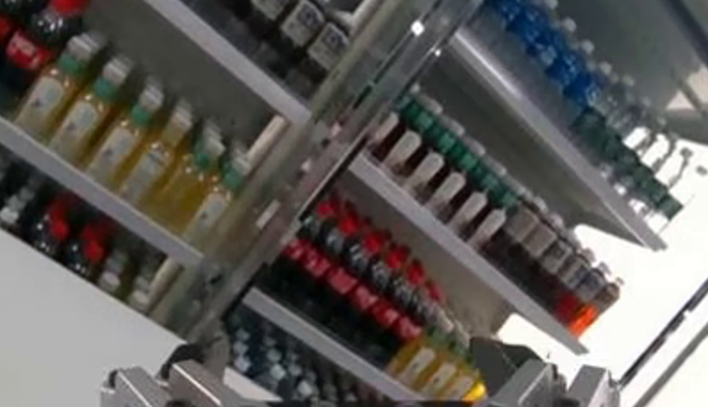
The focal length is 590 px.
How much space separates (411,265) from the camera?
147.7cm

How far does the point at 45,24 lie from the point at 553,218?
1.168 m

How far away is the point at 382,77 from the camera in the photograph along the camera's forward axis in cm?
106.7

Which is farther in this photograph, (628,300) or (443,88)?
(628,300)

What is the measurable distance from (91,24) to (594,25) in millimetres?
1301

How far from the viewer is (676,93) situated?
5.919 feet

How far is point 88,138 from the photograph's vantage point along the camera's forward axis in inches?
41.42

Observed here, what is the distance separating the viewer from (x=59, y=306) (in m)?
0.518

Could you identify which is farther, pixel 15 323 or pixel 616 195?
pixel 616 195

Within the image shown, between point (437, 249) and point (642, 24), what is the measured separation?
82.5cm

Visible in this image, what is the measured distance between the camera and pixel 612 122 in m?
1.484

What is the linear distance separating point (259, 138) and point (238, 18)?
1.399 ft

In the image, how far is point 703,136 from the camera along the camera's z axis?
1816 mm

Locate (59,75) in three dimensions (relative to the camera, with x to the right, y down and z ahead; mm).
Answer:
(-523, -226, 1011)

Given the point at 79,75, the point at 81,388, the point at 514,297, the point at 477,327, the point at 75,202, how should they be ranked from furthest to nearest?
the point at 477,327, the point at 514,297, the point at 75,202, the point at 79,75, the point at 81,388

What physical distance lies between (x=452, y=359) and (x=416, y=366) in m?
0.091

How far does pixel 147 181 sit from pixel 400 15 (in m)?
0.575

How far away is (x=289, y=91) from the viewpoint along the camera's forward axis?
3.786 ft

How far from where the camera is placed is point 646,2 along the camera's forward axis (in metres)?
1.536

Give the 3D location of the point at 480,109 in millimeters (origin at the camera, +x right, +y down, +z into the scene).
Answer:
(327, -243, 1557)

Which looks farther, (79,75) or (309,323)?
(309,323)

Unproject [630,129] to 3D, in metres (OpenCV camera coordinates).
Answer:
(0.696, -0.186, 1.529)

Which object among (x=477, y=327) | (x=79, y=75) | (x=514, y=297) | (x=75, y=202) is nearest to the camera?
(x=79, y=75)
